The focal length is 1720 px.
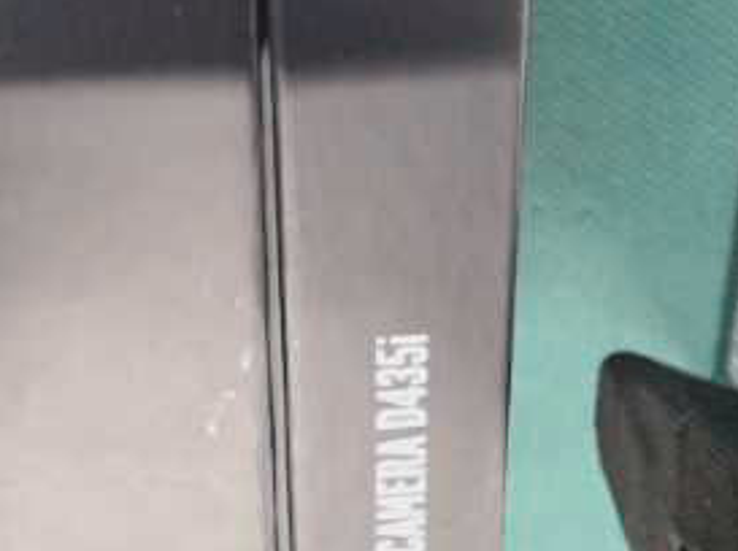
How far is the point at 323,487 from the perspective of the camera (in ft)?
0.523

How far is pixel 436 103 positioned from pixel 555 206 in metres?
0.112

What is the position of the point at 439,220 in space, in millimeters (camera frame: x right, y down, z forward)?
(6, -5, 147)

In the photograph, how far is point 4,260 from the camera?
0.477ft

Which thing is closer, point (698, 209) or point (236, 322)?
point (236, 322)

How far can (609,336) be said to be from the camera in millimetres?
263

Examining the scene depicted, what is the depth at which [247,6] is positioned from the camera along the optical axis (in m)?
0.136

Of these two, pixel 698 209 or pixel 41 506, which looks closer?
pixel 41 506

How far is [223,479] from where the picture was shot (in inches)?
6.23

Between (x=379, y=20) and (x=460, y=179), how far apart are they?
0.053 feet

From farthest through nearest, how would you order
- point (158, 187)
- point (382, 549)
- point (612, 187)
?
point (612, 187) → point (382, 549) → point (158, 187)

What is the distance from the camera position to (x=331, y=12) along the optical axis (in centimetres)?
13.6

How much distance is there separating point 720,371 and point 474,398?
0.119 meters

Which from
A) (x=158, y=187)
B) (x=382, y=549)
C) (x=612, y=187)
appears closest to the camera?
(x=158, y=187)

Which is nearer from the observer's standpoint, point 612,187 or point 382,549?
point 382,549

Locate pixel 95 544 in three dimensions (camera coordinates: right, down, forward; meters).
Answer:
(-0.026, 0.025, 0.161)

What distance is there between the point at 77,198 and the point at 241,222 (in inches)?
0.55

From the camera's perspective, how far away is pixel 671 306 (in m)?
0.262

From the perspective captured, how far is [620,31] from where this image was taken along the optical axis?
0.782ft

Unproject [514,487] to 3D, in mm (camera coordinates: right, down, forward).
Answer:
(23, 34, 276)

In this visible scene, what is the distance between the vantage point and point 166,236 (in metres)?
0.145

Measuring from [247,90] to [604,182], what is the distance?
11.9 cm
